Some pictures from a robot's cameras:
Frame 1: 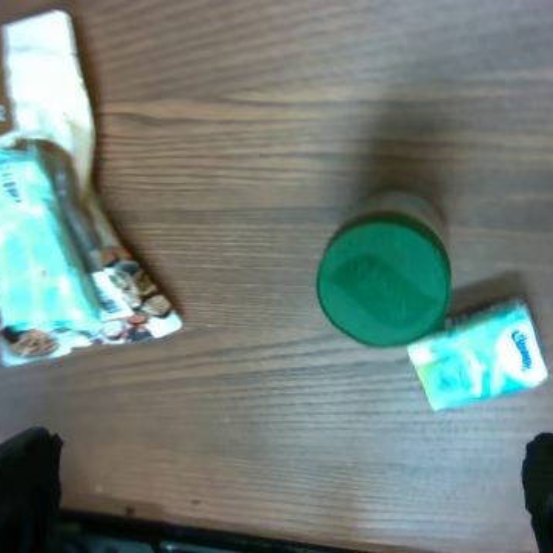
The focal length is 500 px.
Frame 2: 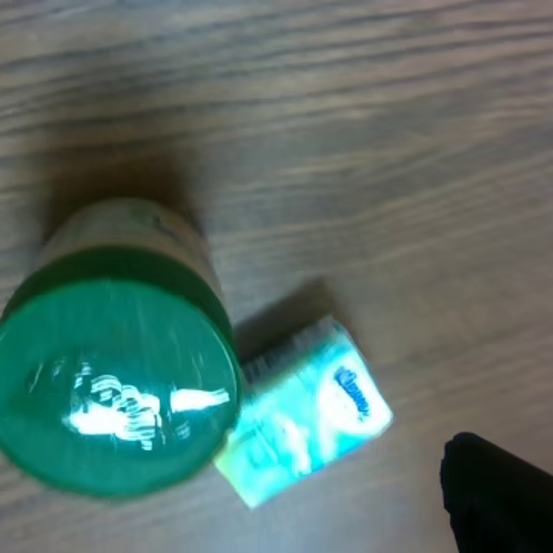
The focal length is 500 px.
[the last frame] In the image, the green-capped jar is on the left.
